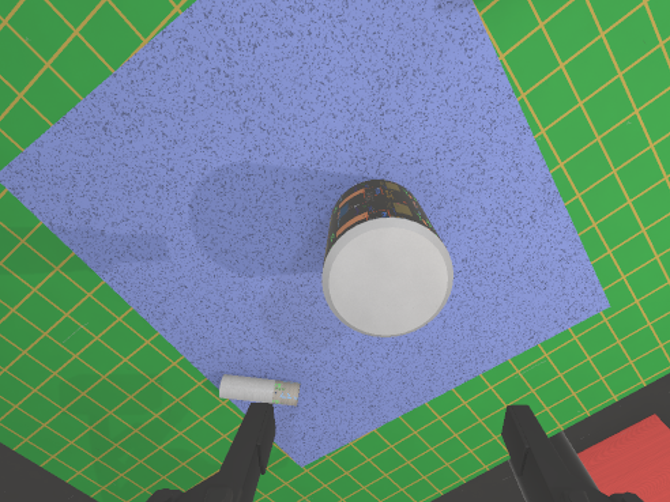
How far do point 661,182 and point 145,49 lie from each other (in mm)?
387

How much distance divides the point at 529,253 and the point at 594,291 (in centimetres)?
7.4

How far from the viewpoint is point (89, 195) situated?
0.328 m

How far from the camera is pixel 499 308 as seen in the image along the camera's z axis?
34.8cm

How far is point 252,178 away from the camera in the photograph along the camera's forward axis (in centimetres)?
31.8

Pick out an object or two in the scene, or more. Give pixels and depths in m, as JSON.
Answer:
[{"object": "battery", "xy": [259, 389], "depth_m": 0.366}, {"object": "can", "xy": [384, 261], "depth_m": 0.219}]

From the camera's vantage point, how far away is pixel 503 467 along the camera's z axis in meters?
1.487

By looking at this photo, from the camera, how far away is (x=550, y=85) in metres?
0.286

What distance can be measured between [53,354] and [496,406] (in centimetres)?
41.7

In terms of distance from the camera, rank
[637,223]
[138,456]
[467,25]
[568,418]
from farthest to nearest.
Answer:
[138,456] → [568,418] → [637,223] → [467,25]

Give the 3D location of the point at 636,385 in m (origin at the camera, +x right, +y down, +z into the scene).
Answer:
(0.301, 0.134, 0.373)

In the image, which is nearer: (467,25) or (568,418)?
(467,25)

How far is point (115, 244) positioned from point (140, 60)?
138mm

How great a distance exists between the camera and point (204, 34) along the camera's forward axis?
28.6 cm

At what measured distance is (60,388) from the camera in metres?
0.395

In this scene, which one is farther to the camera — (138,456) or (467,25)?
(138,456)

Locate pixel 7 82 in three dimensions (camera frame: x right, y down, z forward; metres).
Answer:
(-0.217, -0.111, 0.303)

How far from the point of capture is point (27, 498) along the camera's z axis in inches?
63.24
